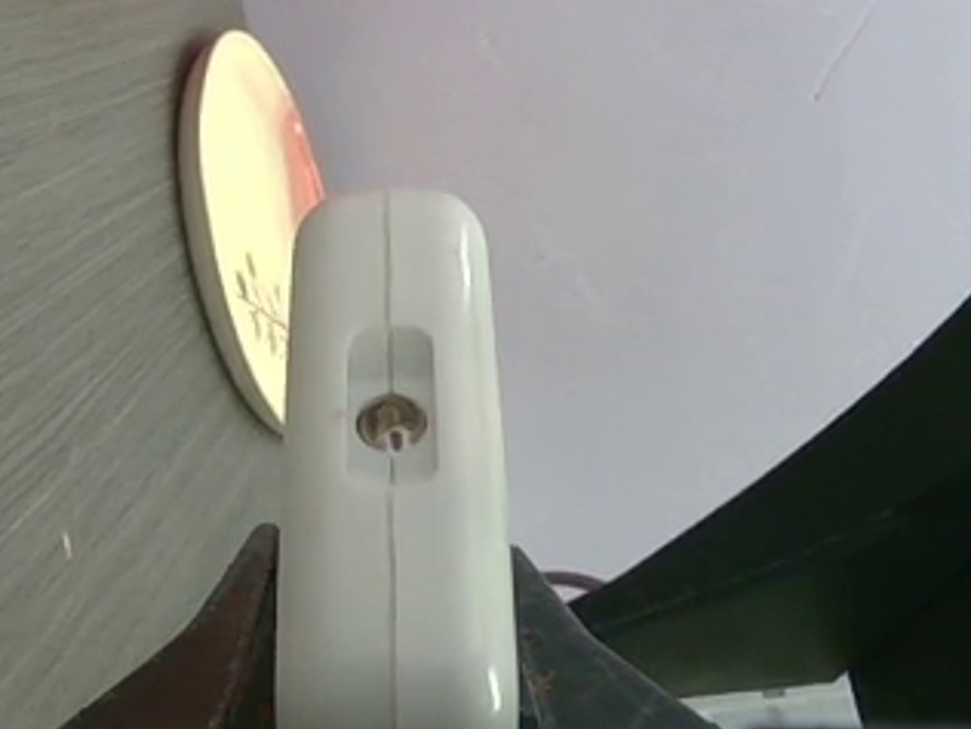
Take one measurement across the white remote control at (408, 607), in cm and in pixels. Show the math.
Real size ≈ 1.6 cm
Endpoints: (278, 607), (511, 607)
Apparent size = 511 - 278 = 233 px
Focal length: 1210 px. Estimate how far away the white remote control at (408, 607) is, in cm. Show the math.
Depth = focal length * real size / apparent size = 1210 * 1.6 / 233 = 8.3 cm
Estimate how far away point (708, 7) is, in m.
0.676
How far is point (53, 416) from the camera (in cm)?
38.7
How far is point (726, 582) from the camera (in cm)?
17.8
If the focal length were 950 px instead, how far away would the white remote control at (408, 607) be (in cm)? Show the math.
Depth = focal length * real size / apparent size = 950 * 1.6 / 233 = 6.5 cm
